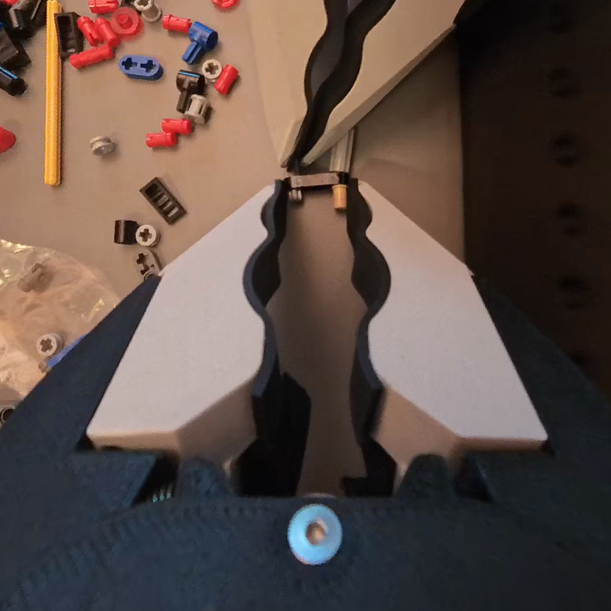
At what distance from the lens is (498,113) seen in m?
0.128

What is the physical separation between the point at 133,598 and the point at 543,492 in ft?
0.164

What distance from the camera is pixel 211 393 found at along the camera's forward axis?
7.3cm

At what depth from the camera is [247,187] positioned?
0.499 feet

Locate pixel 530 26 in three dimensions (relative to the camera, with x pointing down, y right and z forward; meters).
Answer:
(-0.089, 0.072, 0.122)

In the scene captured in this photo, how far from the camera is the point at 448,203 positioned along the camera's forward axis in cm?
14.6

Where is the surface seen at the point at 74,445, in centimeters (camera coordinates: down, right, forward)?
(1.9, -3.3, 6.8)

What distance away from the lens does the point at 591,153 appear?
12.2 cm

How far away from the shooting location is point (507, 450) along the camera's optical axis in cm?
6.5

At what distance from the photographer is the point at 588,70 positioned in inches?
4.75

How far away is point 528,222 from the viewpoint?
0.415ft

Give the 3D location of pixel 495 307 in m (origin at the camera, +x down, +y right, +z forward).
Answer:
(-0.001, 0.038, 0.085)

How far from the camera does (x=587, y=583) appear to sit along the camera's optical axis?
0.050 metres
